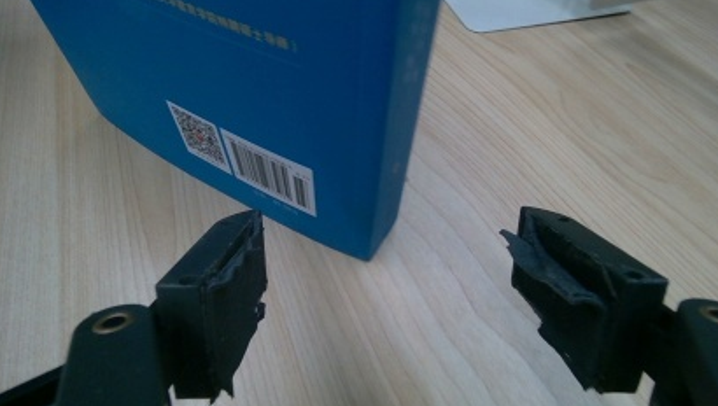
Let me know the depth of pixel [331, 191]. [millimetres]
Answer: roughly 134 millimetres
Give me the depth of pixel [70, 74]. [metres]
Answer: roughly 0.225 metres
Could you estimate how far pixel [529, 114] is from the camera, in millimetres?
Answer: roughly 216 millimetres
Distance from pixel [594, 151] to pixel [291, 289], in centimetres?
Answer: roughly 17.1 centimetres
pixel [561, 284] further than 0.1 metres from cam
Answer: no
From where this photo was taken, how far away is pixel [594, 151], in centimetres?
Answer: roughly 20.1 centimetres
